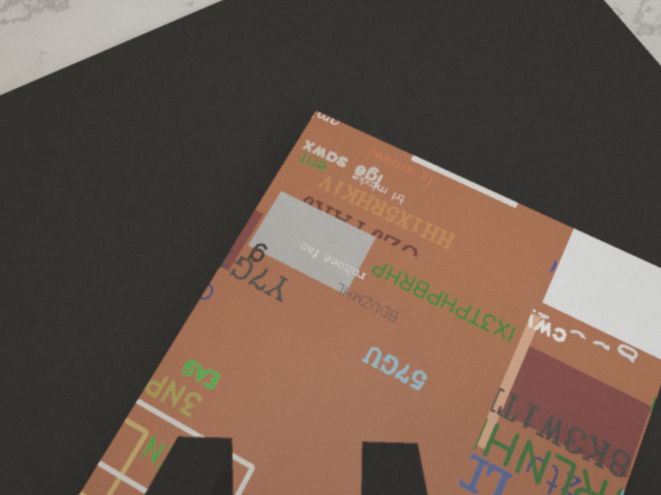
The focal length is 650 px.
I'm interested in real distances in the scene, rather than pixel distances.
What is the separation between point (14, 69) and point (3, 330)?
12.0cm

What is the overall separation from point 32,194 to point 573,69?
23.7cm

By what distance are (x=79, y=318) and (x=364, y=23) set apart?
0.177 m

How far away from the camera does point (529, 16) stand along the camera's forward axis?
29.6 cm

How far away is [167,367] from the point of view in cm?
23.2

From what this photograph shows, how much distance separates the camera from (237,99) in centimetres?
28.1

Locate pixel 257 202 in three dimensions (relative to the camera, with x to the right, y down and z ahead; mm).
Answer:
(-30, -19, 265)

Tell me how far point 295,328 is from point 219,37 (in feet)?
0.462

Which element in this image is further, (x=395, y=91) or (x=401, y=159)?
(x=395, y=91)

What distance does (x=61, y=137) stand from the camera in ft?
0.901

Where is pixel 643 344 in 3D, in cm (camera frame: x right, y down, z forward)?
(11.2, 3.5, 23.5)

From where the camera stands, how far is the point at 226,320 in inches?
9.36

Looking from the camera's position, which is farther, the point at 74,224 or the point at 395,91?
the point at 395,91

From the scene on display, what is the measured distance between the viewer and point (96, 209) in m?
0.263

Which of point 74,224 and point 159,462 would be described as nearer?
point 159,462

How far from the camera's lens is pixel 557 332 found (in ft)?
0.777

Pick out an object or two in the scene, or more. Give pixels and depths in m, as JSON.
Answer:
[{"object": "book", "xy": [407, 347], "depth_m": 0.235}]

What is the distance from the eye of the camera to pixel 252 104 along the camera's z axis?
0.919 feet
